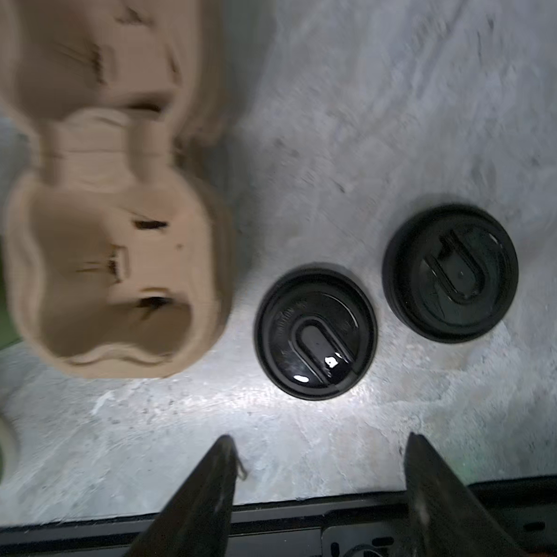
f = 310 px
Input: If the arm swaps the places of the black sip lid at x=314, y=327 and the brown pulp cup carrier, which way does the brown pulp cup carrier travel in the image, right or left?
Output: Right
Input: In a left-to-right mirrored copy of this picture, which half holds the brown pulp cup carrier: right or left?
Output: Right
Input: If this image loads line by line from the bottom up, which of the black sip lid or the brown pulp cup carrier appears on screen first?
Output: The black sip lid
